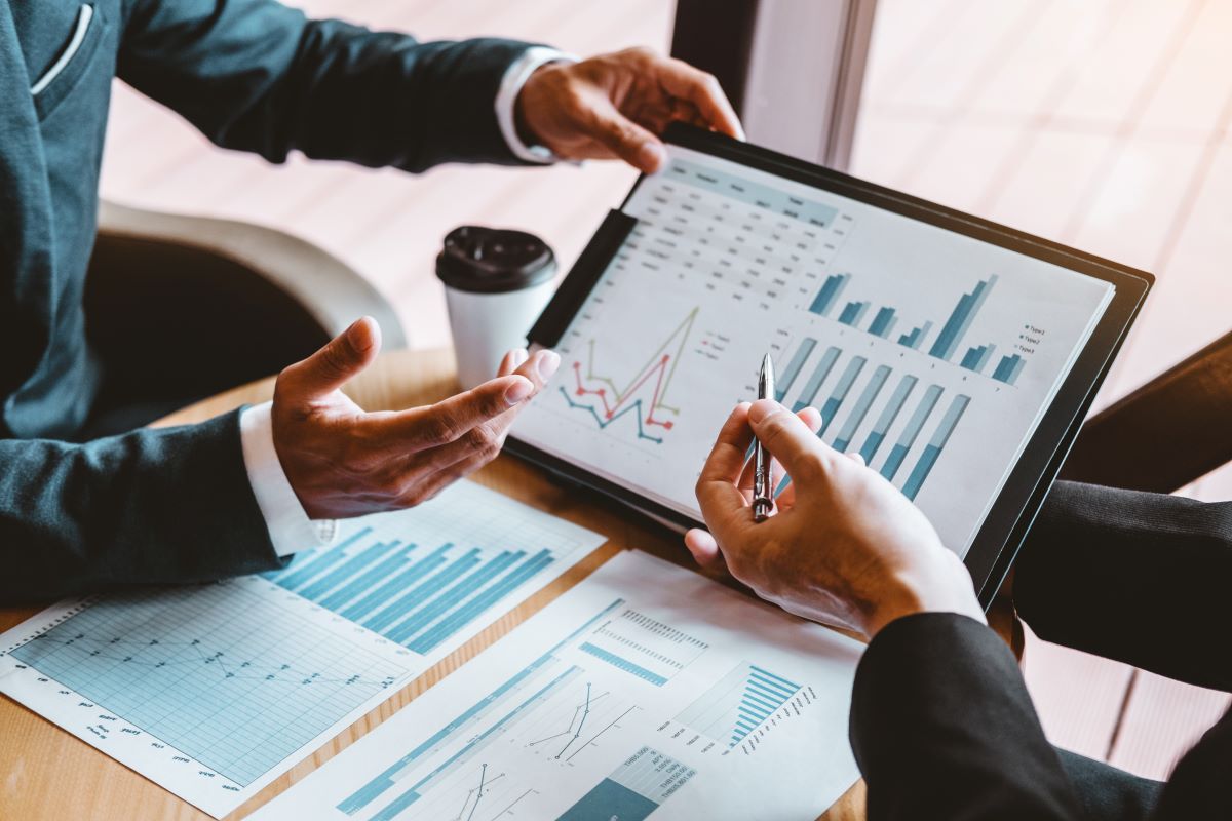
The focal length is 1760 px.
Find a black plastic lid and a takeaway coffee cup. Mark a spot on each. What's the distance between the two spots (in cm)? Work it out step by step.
Black plastic lid: at (493, 260), depth ≈ 122.0 cm
Takeaway coffee cup: at (492, 294), depth ≈ 121.1 cm
Offset across the image ≈ 2.4 cm
Depth offset = 122.0 − 121.1 = 0.9 cm
Distance = √(offset across the image² + depth offset²) = √(2.4² + 0.9²) = 2.6 cm
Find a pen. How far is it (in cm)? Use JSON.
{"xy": [760, 452], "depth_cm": 99.6}
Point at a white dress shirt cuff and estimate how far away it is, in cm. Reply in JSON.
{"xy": [277, 487], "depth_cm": 105.9}
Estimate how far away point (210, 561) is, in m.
1.064
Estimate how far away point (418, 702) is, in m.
1.005
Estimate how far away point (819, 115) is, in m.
1.565
